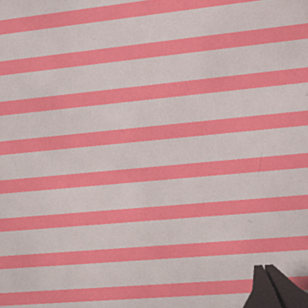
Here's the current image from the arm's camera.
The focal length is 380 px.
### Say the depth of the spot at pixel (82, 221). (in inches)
The spot at pixel (82, 221) is at a depth of 10.1in.

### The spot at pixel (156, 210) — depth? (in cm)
From the viewpoint of this photo, the spot at pixel (156, 210) is 24.4cm away.

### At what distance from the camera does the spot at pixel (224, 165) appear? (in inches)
Relative to the camera, the spot at pixel (224, 165) sits at a depth of 9.1in.

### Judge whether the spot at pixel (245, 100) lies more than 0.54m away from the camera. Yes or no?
No

